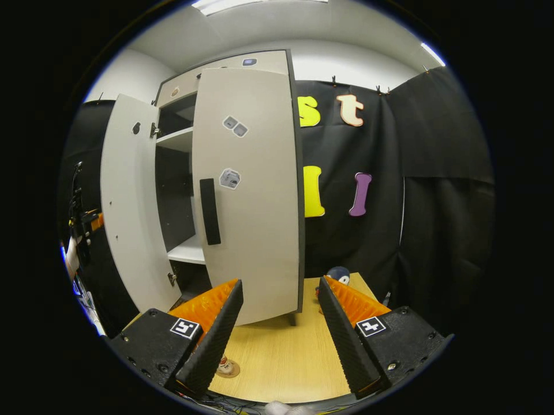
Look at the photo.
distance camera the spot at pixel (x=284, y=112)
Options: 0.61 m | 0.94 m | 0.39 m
0.39 m
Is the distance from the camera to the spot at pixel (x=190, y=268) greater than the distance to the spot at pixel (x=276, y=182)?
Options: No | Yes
Yes
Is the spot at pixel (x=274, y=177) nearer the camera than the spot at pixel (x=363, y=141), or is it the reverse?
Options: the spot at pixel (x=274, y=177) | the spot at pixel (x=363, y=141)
the spot at pixel (x=274, y=177)
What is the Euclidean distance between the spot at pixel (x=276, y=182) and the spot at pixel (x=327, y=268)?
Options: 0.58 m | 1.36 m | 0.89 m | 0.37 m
0.89 m
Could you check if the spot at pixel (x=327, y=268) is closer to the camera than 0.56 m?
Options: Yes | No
No
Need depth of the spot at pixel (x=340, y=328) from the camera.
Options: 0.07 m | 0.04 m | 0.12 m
0.07 m
